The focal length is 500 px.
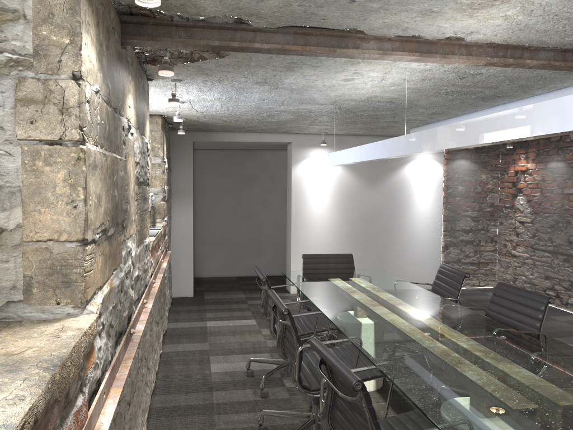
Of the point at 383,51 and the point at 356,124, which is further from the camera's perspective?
the point at 356,124

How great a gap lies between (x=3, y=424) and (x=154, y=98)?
11.7 feet

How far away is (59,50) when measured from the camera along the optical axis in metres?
1.34

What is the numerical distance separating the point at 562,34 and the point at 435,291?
2238 millimetres

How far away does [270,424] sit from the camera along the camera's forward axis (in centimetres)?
302

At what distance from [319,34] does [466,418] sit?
5.53 feet

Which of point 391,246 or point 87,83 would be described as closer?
point 87,83

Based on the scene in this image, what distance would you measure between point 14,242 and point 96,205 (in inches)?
9.9

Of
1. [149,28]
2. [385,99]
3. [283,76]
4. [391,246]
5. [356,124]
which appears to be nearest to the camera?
[149,28]

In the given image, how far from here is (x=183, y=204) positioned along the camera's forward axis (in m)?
6.37

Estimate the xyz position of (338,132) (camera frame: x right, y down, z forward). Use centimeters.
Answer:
(68, -107, 641)

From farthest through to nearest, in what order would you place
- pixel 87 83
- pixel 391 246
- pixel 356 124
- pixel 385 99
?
pixel 391 246 → pixel 356 124 → pixel 385 99 → pixel 87 83

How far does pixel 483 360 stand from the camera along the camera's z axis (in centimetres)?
212

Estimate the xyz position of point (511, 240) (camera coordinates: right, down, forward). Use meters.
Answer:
(2.49, 0.28, 5.50)

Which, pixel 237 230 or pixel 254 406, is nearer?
pixel 254 406

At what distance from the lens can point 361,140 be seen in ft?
22.2

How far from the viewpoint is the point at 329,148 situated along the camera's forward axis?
6.68 metres

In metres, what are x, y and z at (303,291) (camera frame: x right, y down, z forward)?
(0.12, 0.54, 3.48)

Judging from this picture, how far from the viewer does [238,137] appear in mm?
6447

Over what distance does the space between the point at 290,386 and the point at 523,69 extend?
2600 mm

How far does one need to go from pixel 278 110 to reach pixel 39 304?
137 inches

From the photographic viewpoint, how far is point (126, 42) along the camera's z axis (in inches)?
84.2

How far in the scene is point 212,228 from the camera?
7.81 m
